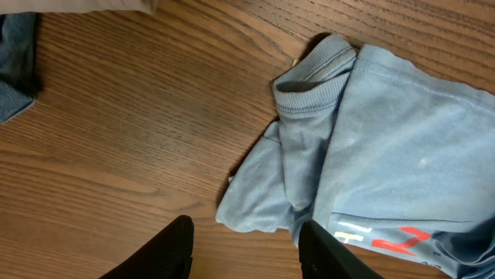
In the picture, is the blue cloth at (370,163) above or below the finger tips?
In the picture, the blue cloth at (370,163) is above the finger tips.
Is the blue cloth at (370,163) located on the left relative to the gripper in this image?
No.
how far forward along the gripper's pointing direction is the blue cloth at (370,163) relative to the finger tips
Counting only the direction the gripper points, the blue cloth at (370,163) is ahead of the jaw tips by 0.099 meters.
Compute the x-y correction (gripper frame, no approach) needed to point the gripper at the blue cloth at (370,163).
The in-plane displacement from the gripper axis to the blue cloth at (370,163) amounts to 0.097 meters right and 0.031 meters down.
